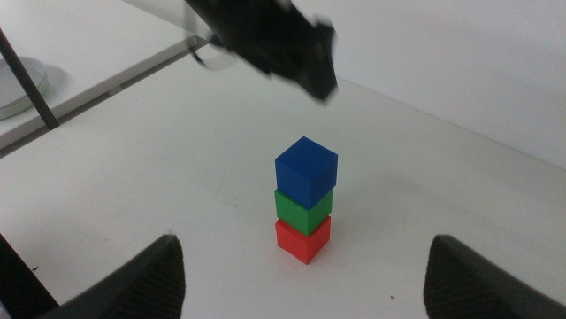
gripper to the blue cube seen at [307, 163]: go left or go right?
=> Relative to the gripper, the blue cube seen at [307, 163] is on the right.
Tell me the along-axis distance from the gripper's tips to the green cube seen at [303, 218]. Use cm.
=> Measured along the approach axis, the fingertips are short of the green cube seen at [303, 218] by 30.1cm.
How far are the gripper fingertips from the red cube seen at [302, 245] (cm)?
=> Measured at the fingertips, my distance to the red cube seen at [302, 245] is 37.6cm.
From where this photo was taken, how far away is the blue cube seen at [307, 163] (cm)?
=> Along the camera's viewing axis, the blue cube seen at [307, 163] is 41.8cm out.
